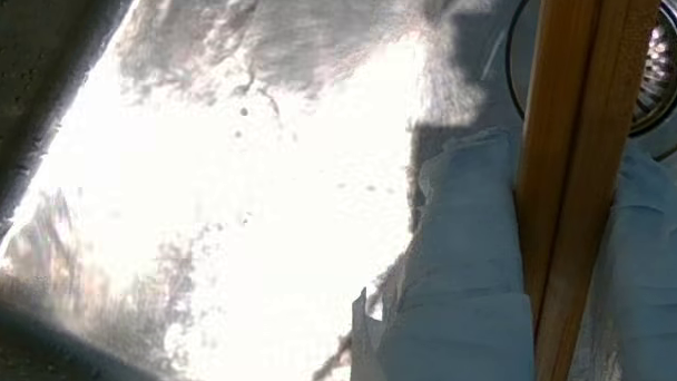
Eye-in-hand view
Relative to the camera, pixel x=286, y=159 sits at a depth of 38.6 cm.
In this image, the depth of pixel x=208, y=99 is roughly 39.0 cm.
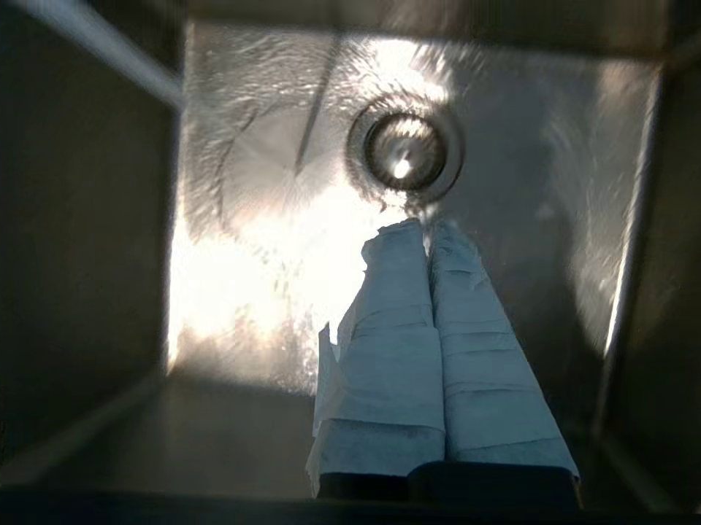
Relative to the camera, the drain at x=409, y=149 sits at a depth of 47.9 cm.
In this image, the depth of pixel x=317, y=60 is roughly 47.7 cm.
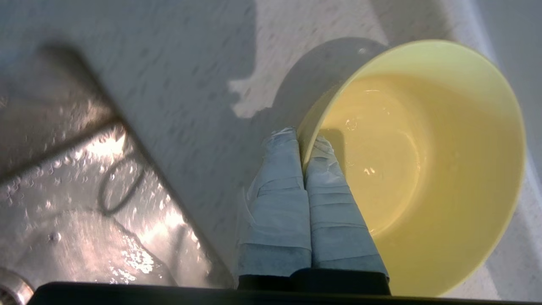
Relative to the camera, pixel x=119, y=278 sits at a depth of 32.9 cm.
